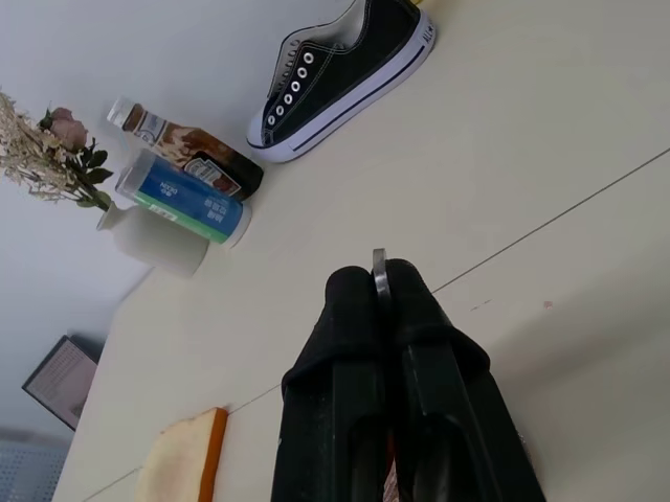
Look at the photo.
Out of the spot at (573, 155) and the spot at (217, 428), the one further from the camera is the spot at (217, 428).
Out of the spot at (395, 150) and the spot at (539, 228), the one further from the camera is the spot at (395, 150).
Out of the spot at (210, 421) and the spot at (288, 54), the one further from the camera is the spot at (288, 54).
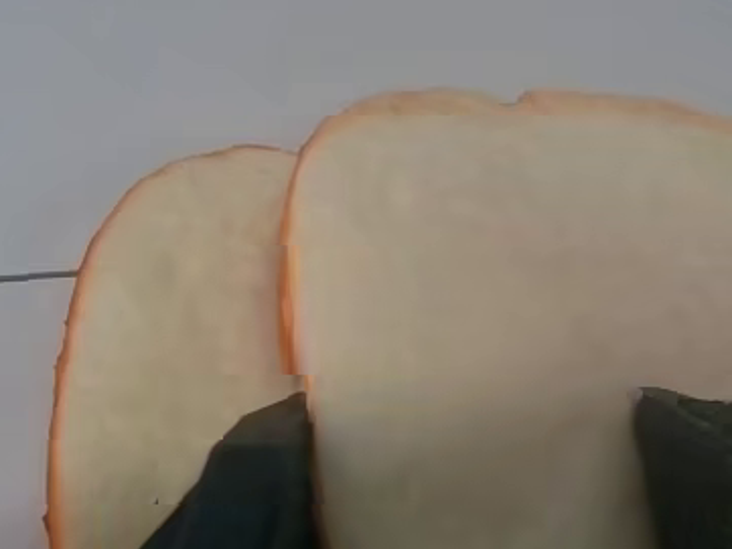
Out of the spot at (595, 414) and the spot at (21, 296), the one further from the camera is the spot at (21, 296).
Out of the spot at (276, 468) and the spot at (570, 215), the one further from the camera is the spot at (570, 215).
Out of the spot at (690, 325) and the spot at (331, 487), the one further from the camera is the spot at (690, 325).
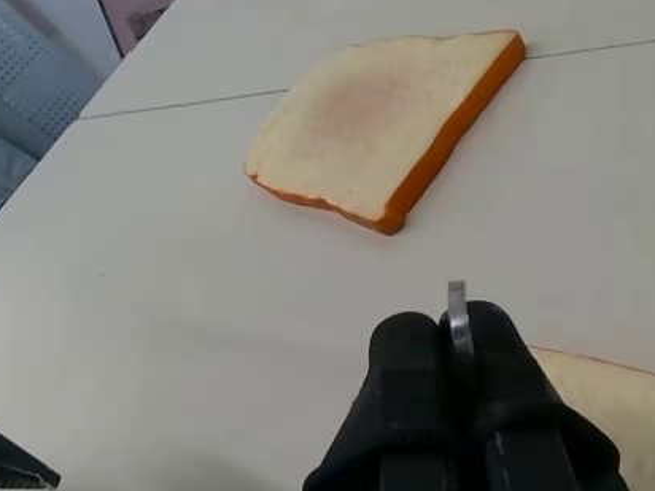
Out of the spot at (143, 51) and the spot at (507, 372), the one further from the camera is the spot at (143, 51).
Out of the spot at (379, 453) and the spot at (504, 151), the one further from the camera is the spot at (504, 151).
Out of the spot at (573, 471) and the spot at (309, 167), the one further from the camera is the spot at (309, 167).
